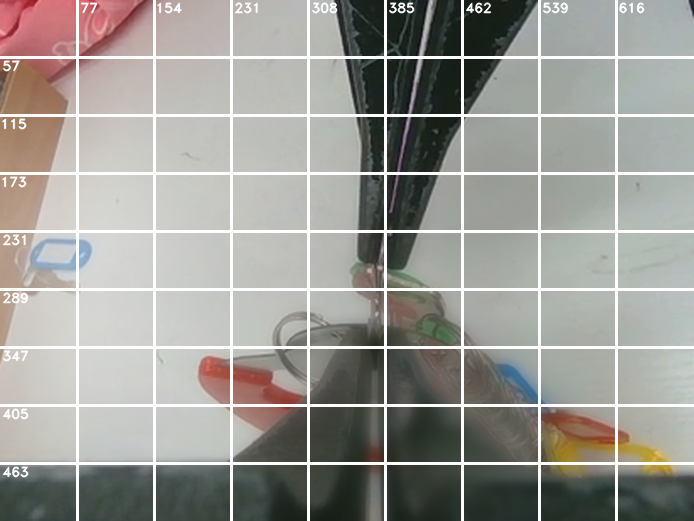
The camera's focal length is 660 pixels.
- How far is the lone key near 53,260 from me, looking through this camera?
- roughly 0.44 m
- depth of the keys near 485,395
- roughly 0.17 m
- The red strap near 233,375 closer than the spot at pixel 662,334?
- yes
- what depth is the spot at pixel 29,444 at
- roughly 0.38 m
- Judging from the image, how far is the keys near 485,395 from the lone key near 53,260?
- roughly 0.35 m
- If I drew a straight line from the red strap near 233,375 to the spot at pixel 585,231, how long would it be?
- roughly 0.19 m
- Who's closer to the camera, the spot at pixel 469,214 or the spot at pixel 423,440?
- the spot at pixel 423,440
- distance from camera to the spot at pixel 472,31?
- roughly 0.12 m
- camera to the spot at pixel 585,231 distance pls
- roughly 0.30 m
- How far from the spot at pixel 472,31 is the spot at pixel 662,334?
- roughly 0.20 m
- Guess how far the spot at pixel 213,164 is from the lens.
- roughly 0.42 m
